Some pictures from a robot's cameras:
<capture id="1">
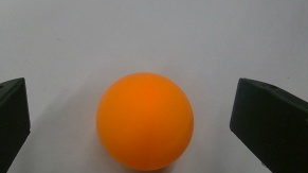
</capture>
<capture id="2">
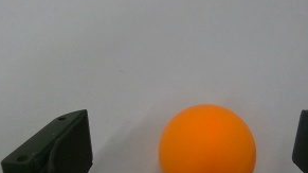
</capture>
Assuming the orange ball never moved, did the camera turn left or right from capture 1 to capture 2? Left.
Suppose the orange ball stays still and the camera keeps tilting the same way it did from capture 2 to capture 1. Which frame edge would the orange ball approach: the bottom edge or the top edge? The top edge.
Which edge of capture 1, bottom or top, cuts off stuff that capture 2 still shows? Top.
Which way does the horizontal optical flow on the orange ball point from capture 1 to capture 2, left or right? Right.
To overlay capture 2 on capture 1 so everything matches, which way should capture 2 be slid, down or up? Up.
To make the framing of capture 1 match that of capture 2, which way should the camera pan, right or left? Left.
